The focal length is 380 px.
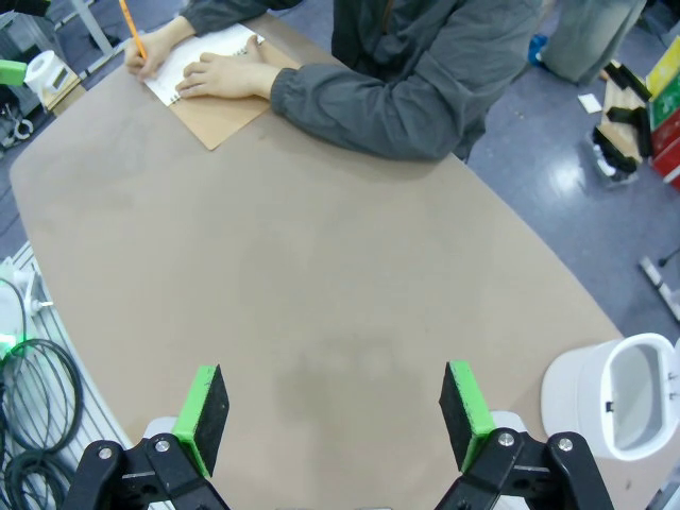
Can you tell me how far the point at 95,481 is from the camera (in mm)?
68

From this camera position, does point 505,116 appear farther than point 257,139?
Yes

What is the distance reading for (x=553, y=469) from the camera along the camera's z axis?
7.7cm

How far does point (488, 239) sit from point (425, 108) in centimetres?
18.8

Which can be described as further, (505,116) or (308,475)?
(505,116)

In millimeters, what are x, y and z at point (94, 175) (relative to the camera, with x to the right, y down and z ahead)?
(-402, -147, 528)

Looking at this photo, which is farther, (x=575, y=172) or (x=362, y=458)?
(x=575, y=172)

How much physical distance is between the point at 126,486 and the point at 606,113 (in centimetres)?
226.0

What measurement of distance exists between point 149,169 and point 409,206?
0.390 m

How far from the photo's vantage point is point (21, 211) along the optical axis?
51.5 cm

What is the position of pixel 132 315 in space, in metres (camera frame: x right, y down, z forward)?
(-0.280, 0.066, 0.464)

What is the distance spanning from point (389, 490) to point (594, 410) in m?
0.248

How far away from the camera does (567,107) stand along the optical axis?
1615 millimetres

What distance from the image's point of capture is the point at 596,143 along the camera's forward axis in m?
1.447

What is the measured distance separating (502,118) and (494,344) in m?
1.486

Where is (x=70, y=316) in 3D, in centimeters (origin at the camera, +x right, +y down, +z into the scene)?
(-39.4, 7.3, 46.3)

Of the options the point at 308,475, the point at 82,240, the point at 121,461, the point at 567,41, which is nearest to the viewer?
the point at 121,461

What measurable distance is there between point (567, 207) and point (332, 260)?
141.6cm

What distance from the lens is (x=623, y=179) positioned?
4.591ft

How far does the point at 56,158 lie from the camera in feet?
1.781

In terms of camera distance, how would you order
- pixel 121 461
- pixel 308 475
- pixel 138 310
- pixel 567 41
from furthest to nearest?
1. pixel 567 41
2. pixel 138 310
3. pixel 308 475
4. pixel 121 461

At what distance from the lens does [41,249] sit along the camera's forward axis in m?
0.493

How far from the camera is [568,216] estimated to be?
1.447 metres
